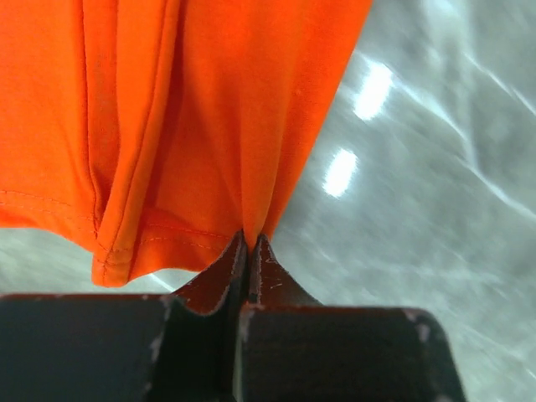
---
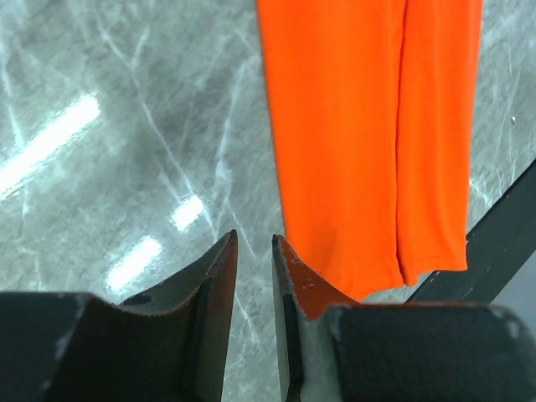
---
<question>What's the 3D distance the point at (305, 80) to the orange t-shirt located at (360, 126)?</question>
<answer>6.7 centimeters</answer>
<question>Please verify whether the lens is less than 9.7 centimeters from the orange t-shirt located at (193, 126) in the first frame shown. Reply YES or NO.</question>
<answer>NO</answer>
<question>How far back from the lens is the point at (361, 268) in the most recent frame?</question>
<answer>33.2 centimeters</answer>
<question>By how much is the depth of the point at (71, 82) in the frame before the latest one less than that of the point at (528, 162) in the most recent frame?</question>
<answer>27.8 centimeters</answer>
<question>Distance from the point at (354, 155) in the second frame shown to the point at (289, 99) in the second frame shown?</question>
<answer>8.1 centimeters</answer>
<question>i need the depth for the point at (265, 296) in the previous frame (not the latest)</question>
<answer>7.9 centimeters</answer>
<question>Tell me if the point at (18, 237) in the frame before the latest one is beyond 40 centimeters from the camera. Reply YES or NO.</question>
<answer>NO</answer>
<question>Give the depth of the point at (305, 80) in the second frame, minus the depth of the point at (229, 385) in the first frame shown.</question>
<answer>18.5 centimeters</answer>
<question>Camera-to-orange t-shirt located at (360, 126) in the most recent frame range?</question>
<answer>29.1 centimeters</answer>
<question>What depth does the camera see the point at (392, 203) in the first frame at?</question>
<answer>14.6 centimeters</answer>
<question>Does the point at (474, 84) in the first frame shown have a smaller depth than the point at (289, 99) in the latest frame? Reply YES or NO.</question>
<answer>YES</answer>
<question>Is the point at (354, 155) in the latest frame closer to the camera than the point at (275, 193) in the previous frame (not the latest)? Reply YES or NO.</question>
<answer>NO</answer>
